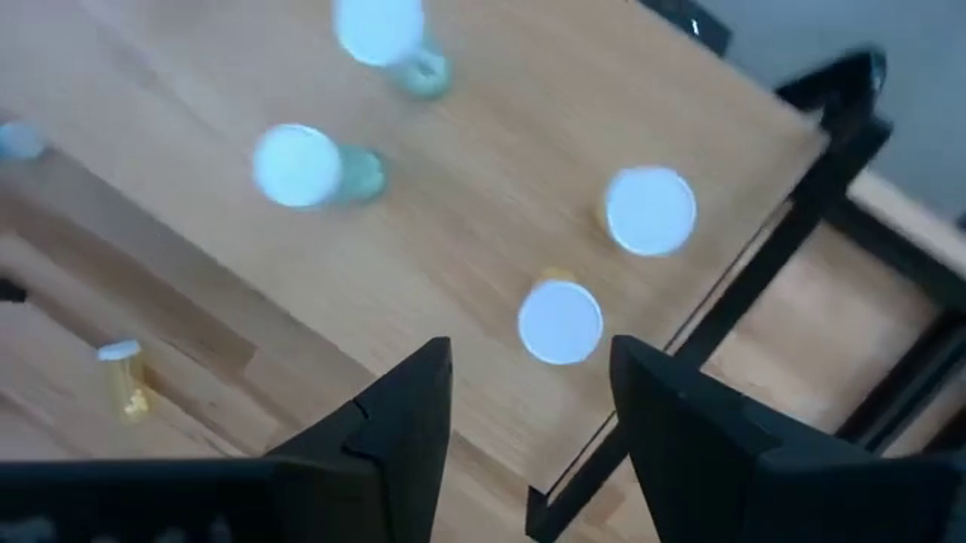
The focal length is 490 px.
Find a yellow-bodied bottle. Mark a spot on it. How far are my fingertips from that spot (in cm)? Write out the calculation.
Where the fingertips would meet: at (540, 354), depth ~ 10.9 cm
Yellow-bodied bottle: at (562, 322), depth ~ 15.2 cm
Ahead = object depth - fingertip depth = 15.2 - 10.9 = 4.3 cm
Right of the fingertips ~ 1.1 cm
Down from the fingertips ~ -0.3 cm
Straight-line distance = sqrt(ahead**2 + right**2 + down**2) = sqrt(4.3**2 + 1.1**2 + (-0.3)**2) = 4.4 cm
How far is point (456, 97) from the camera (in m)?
0.208
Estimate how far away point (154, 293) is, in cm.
39.2
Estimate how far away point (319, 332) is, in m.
0.226
